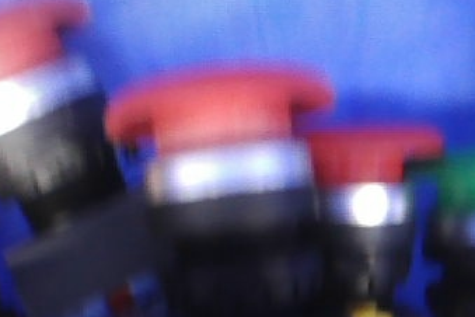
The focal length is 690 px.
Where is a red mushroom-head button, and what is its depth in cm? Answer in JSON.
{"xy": [365, 153], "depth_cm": 12.7}
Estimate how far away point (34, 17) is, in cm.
11.7
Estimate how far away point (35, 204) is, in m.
0.127
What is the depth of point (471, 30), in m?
0.157
